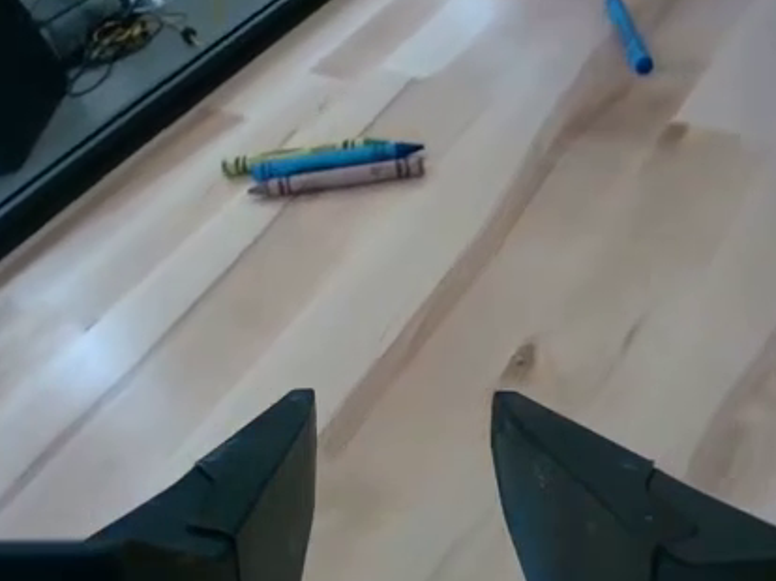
Gripper needs to face the yellow-green crayon at (235,165). What's the shift across and up/down?
A: left: 7.4 centimeters / up: 1.7 centimeters B: right: 7.4 centimeters / up: 1.7 centimeters
-> A
How far are the tips of the gripper jaws from the central blue crayon at (379,152)?
A: 22.2 centimeters B: 34.7 centimeters
-> A
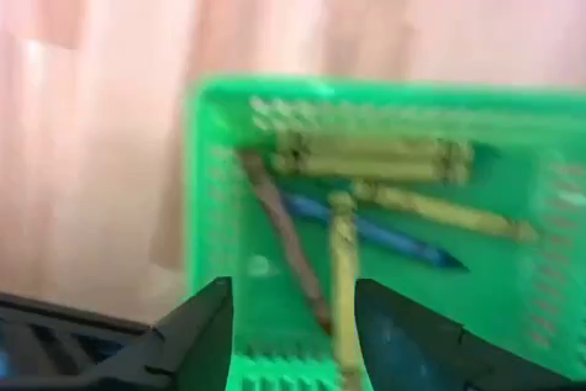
Gripper needs to face the yellow crayon at (475,220). What's the shift across and up/down?
A: right: 7.9 centimeters / up: 0.2 centimeters B: left: 7.9 centimeters / up: 0.2 centimeters
-> A
How far are the tips of the gripper jaws from the green tray at (549,295)?
A: 3.6 centimeters B: 12.4 centimeters C: 6.7 centimeters D: 1.9 centimeters
-> B
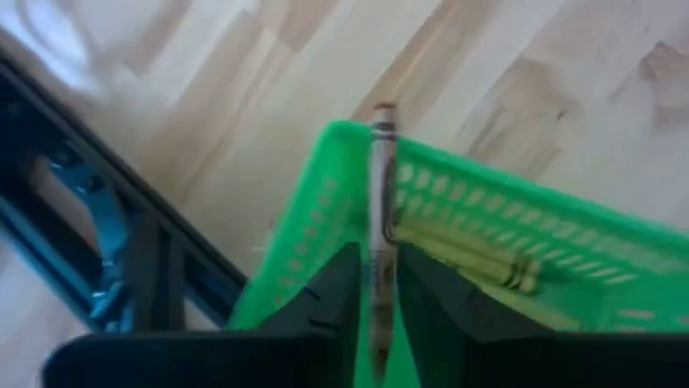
Gripper needs to face the green tray at (596,267). What's the shift across and up/down?
A: left: 9.1 centimeters / down: 1.9 centimeters B: right: 9.1 centimeters / down: 1.9 centimeters
-> B
